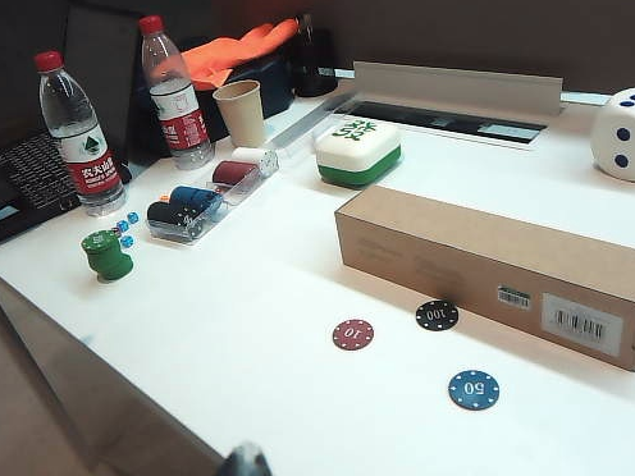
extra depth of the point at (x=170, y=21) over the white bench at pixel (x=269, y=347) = 2773 mm
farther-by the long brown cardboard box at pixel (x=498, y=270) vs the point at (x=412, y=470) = 74 mm
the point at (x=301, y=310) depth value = 583 mm
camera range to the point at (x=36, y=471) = 1375 mm
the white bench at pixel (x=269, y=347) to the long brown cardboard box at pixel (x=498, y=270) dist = 218 mm
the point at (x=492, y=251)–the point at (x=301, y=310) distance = 194 mm
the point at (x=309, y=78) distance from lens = 1067 mm
